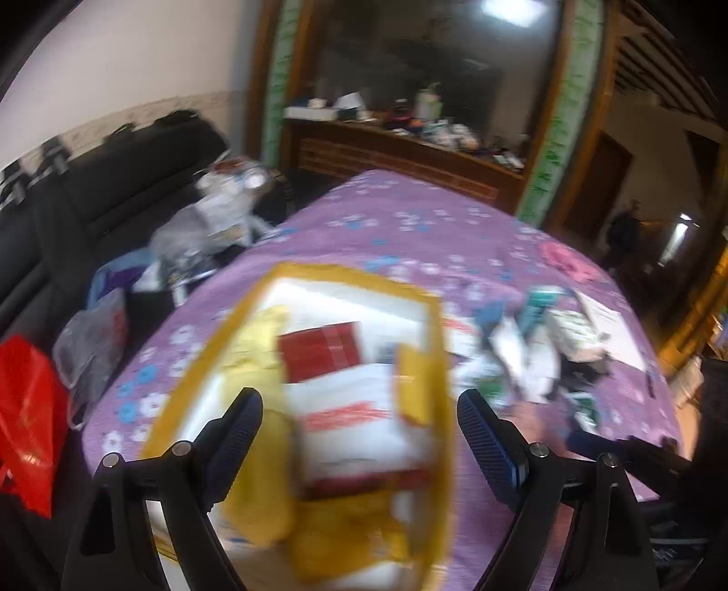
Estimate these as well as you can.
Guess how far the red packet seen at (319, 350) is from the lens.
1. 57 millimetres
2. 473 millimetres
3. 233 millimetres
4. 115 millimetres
3
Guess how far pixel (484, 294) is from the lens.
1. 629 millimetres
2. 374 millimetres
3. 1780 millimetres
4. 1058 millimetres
2
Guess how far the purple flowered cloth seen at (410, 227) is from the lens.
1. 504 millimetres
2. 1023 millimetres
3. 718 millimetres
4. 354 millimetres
1
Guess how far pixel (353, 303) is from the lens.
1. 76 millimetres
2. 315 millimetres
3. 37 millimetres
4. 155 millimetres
2
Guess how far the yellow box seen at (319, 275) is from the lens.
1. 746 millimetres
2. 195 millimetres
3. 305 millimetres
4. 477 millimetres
3
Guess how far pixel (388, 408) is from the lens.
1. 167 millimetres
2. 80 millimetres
1
